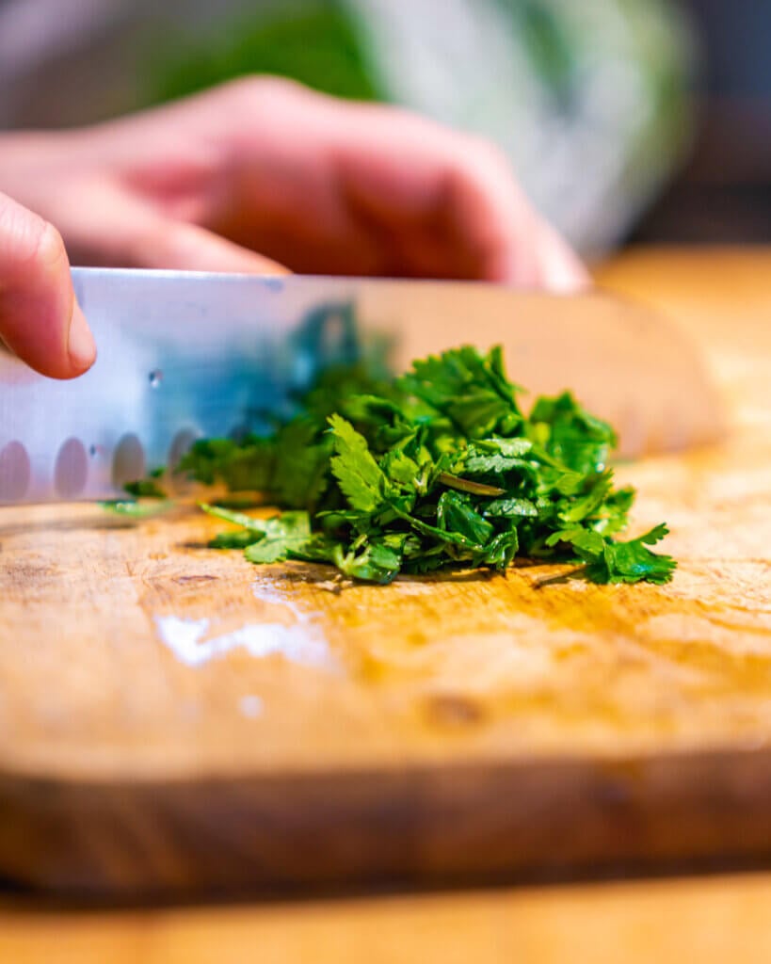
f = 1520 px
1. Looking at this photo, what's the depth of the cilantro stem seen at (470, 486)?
Roughly 293 mm.
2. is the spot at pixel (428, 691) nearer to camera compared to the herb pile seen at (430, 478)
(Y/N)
Y.
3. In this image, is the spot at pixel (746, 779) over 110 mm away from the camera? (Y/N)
Y.
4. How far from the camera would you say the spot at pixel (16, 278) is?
Roughly 278 mm.
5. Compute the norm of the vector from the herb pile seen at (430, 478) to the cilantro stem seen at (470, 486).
Roughly 8 mm.
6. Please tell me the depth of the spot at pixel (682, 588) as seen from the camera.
Roughly 289 mm.
